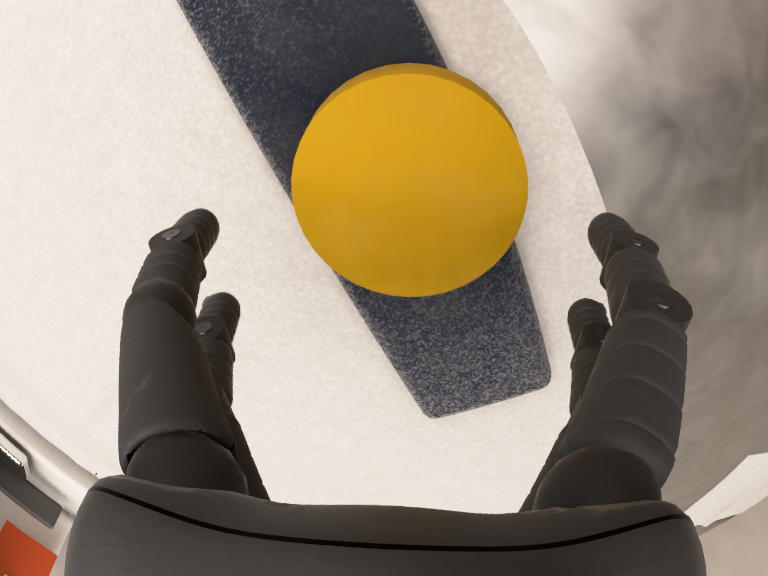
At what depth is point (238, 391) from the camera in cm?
36.4

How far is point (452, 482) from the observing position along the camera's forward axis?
43.1cm

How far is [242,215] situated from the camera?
0.842 ft

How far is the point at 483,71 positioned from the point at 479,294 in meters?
0.142

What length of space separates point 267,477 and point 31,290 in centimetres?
39.8

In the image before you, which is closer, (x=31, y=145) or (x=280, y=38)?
(x=280, y=38)

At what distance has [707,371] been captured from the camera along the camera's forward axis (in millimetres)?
308

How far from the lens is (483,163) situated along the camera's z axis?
0.483 feet

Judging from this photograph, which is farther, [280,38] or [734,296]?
[734,296]

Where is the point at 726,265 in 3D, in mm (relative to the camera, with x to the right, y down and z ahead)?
(302, -20, 240)

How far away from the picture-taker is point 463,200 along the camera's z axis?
154mm

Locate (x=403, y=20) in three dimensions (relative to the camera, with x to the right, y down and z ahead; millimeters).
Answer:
(10, -137, 162)

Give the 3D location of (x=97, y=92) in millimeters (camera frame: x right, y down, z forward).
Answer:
(-218, -149, 205)

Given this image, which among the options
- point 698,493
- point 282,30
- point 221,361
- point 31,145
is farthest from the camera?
point 698,493

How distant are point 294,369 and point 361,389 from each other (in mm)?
64

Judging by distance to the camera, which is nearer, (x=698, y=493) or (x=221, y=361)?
(x=221, y=361)

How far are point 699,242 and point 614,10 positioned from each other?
191mm

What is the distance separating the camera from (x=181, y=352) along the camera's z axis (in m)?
0.061

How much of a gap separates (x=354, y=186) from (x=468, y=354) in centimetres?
17.0

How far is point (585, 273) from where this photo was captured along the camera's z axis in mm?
259

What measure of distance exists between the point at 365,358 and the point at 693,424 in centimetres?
43.6

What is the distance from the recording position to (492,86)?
198 mm

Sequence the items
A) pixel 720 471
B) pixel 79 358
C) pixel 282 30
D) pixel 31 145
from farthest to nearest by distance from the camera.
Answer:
pixel 720 471 → pixel 79 358 → pixel 31 145 → pixel 282 30
